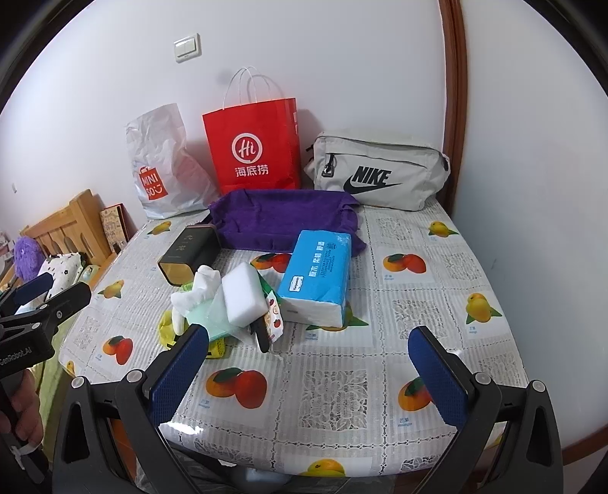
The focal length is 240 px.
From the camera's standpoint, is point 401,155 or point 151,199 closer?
point 401,155

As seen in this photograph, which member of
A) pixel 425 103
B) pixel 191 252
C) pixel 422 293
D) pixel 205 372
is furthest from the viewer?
pixel 425 103

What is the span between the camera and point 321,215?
0.55m

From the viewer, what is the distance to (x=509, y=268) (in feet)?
1.35

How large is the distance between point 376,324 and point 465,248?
293 millimetres

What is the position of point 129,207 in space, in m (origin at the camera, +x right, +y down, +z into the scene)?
(-0.762, -0.183, 0.807)

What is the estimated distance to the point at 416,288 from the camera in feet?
1.17

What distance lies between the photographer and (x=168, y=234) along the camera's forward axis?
563mm

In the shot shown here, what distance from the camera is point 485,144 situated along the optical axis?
1.492 ft

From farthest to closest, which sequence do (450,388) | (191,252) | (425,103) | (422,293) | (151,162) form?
(425,103) > (151,162) > (191,252) > (422,293) > (450,388)

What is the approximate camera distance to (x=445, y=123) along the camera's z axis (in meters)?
0.58

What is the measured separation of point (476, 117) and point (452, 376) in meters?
0.73

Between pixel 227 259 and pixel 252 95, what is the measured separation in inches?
19.43

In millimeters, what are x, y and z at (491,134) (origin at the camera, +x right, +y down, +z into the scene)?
(491, -307, 421)

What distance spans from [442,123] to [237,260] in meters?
0.73

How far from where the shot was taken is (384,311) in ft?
1.08

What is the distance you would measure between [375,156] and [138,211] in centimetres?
93.2

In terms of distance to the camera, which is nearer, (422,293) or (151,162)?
(422,293)

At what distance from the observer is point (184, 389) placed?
74mm

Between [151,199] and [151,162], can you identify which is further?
[151,199]

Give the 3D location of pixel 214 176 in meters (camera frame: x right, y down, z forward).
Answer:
(-0.287, -0.228, 0.696)

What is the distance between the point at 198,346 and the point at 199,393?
225 millimetres

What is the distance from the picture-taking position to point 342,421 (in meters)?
0.21
